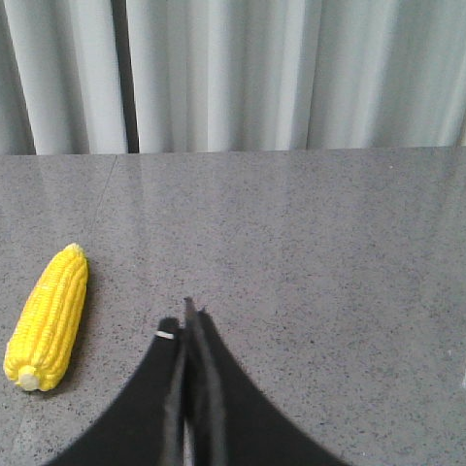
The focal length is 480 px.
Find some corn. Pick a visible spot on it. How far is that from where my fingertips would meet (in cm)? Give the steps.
Where the fingertips would meet: pixel (190, 352), depth ≈ 11.7 cm
Corn: pixel (40, 345), depth ≈ 37.3 cm
Forward = object depth - fingertip depth = 37.3 - 11.7 = 25.6 cm
Right of the fingertips ≈ -11.0 cm
Down from the fingertips ≈ 6.4 cm
Straight-line distance = √(forward² + right² + down²) = √(25.6² + (-11.0)² + 6.4²) = 28.6 cm
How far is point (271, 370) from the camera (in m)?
0.402
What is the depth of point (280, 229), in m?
0.582
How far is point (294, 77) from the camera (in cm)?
72.7
